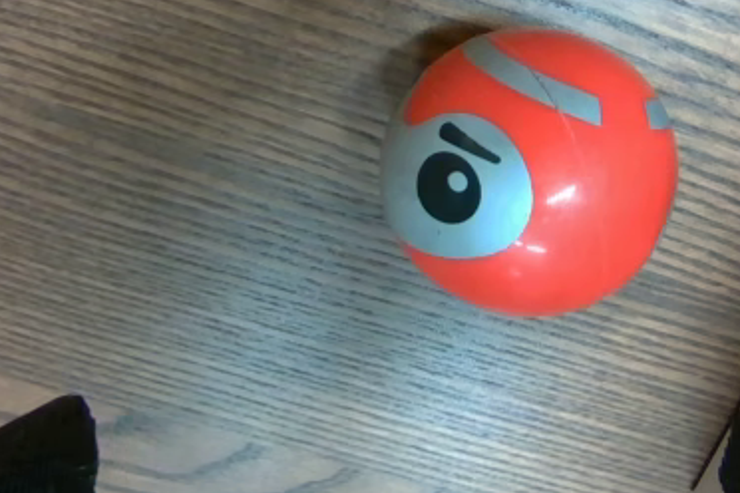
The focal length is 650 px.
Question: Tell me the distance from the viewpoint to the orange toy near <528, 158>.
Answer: 10.7 cm.

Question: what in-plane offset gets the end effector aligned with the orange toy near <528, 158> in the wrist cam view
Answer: Right: 2.0 cm, up: 3.2 cm.

